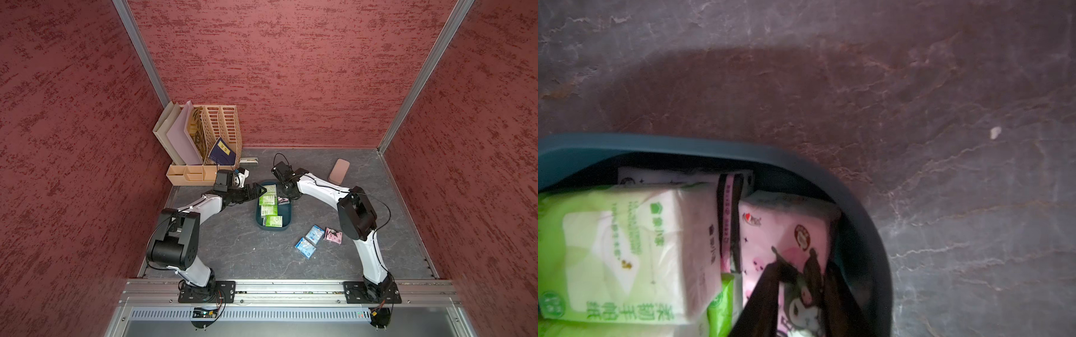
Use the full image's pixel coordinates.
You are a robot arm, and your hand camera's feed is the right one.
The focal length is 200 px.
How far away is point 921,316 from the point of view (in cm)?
13.9

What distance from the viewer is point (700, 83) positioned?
0.13 m

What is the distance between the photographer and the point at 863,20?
12.2 cm

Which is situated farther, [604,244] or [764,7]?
[764,7]

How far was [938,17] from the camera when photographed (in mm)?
120

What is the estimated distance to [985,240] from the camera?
0.434ft

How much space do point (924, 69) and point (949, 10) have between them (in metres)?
0.03

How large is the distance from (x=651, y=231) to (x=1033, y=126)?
0.673 ft

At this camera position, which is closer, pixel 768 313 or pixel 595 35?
pixel 768 313

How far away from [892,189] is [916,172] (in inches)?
0.68

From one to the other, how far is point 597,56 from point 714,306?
6.86 inches

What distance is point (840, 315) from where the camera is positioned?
0.07m

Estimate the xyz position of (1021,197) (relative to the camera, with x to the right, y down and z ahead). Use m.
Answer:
(0.130, 0.016, 0.129)

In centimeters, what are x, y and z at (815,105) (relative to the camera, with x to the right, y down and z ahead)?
(0.6, -3.8, 12.8)

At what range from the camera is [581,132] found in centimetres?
13.8

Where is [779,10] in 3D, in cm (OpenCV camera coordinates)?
(-1.8, -9.4, 12.3)

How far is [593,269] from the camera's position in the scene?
0.260 feet

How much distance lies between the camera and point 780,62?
127 millimetres

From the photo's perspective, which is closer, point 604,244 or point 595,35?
point 604,244

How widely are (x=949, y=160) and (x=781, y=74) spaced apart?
4.61 inches

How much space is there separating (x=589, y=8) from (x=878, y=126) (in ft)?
0.70
